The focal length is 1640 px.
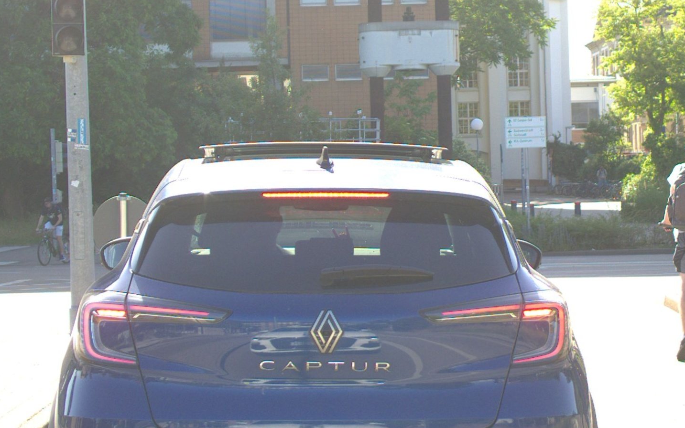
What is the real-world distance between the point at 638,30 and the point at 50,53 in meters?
34.8

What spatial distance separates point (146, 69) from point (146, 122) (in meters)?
1.69

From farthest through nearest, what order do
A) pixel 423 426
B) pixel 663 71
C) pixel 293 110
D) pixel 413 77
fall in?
1. pixel 663 71
2. pixel 413 77
3. pixel 293 110
4. pixel 423 426

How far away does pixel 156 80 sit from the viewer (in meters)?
53.3

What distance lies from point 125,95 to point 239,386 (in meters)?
48.4

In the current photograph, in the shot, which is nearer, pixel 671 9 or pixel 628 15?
pixel 671 9

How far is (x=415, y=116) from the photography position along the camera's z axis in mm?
63832

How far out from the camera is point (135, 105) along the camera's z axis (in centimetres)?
5284

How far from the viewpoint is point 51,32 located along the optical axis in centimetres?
5292

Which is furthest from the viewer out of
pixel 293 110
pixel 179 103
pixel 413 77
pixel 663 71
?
pixel 663 71

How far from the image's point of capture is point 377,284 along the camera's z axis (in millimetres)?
4918

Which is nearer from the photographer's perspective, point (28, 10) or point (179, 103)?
point (28, 10)

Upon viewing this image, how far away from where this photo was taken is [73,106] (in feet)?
207

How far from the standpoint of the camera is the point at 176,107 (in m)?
55.2

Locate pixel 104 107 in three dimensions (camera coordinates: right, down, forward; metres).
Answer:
(-8.88, -3.97, 61.46)

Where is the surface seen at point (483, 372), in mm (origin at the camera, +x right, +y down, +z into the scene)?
(422, 473, 4928)

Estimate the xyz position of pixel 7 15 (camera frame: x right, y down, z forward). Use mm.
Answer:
(-10425, -6155, 51193)

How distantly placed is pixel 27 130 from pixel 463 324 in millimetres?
47144

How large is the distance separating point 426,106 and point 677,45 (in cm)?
1511

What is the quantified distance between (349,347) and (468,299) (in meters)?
0.44

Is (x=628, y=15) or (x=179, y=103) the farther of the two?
(x=628, y=15)

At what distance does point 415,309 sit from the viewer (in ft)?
16.2

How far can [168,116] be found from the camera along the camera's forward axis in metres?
54.7
